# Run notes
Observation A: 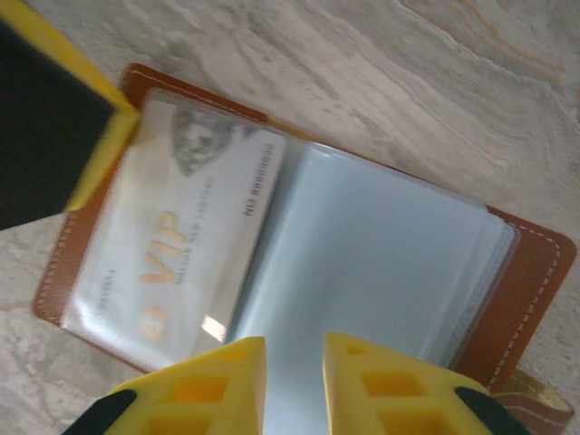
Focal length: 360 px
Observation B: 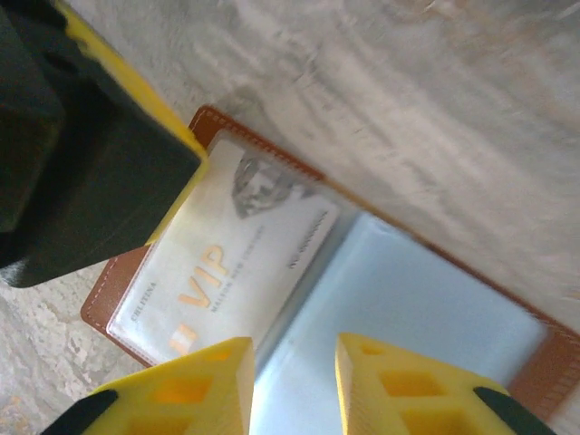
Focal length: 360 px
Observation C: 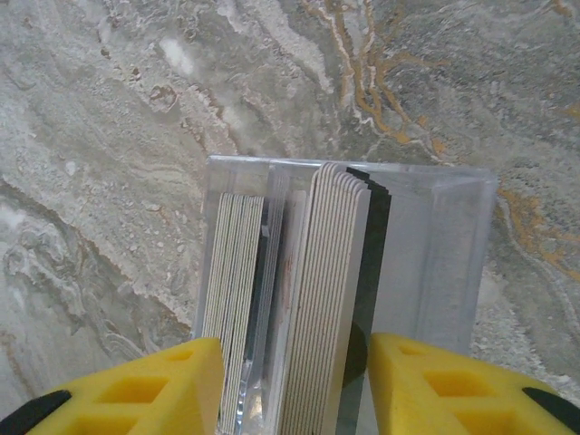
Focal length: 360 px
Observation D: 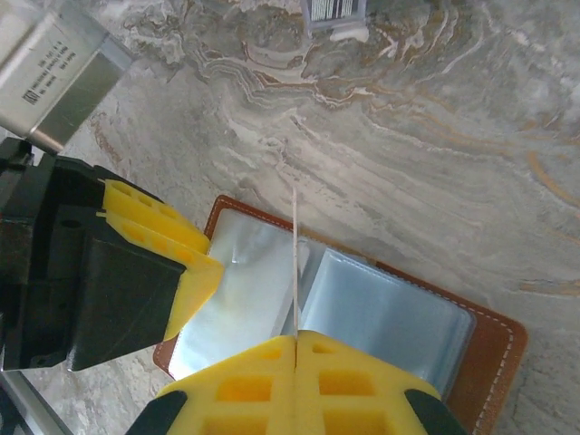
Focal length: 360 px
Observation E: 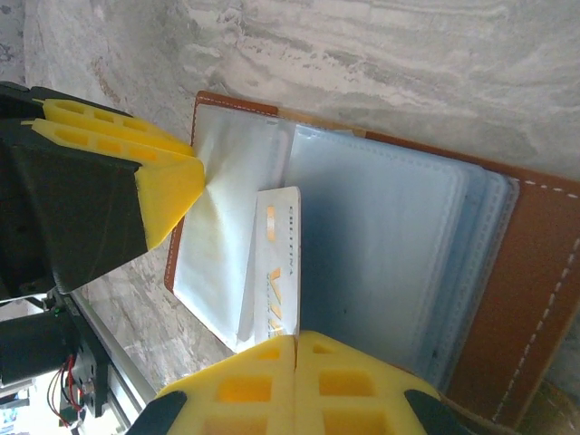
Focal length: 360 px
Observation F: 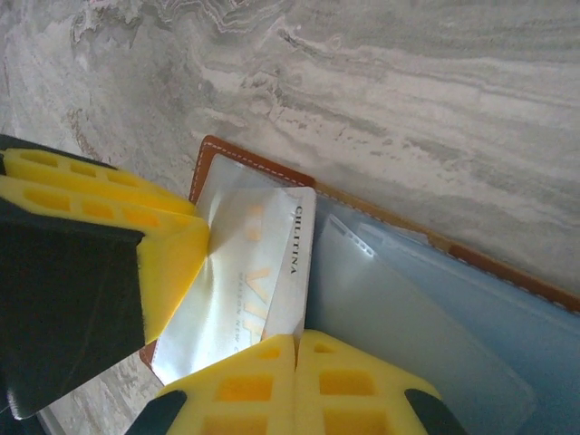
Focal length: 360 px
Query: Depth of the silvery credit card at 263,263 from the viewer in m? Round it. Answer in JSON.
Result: {"value_m": 0.10}
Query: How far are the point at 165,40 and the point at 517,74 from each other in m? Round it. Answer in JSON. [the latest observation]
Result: {"value_m": 0.15}
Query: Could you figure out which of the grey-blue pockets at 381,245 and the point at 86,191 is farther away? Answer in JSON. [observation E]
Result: {"value": "point at 86,191"}
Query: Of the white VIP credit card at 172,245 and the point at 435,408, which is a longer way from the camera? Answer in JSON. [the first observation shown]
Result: {"value": "white VIP credit card at 172,245"}
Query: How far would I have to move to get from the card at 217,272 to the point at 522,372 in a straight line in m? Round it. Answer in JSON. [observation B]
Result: {"value_m": 0.12}
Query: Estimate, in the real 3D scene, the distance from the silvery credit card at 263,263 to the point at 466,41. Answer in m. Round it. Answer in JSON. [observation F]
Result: {"value_m": 0.08}
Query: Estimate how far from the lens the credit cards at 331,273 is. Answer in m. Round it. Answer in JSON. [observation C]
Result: {"value_m": 0.09}
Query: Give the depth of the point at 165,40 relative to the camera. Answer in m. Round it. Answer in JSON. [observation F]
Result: {"value_m": 0.17}
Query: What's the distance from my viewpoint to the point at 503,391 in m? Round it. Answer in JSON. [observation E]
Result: {"value_m": 0.08}
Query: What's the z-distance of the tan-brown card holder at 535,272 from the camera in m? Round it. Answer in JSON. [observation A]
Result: {"value_m": 0.11}
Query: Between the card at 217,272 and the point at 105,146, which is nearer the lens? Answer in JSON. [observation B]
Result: {"value": "point at 105,146"}
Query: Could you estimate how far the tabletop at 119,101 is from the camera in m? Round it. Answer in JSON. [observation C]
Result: {"value_m": 0.23}
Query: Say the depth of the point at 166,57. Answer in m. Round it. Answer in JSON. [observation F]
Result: {"value_m": 0.17}
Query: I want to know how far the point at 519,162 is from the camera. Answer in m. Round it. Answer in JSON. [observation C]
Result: {"value_m": 0.13}
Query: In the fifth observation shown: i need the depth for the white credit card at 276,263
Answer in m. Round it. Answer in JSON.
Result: {"value_m": 0.10}
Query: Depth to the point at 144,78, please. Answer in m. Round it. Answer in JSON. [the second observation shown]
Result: {"value_m": 0.15}
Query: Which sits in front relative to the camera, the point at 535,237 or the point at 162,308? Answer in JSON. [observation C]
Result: {"value": "point at 535,237"}
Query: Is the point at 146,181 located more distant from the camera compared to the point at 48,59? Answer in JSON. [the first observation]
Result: {"value": true}
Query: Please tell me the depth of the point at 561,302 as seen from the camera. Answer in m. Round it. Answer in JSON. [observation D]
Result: {"value_m": 0.12}
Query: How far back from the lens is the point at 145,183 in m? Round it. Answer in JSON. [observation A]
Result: {"value_m": 0.13}
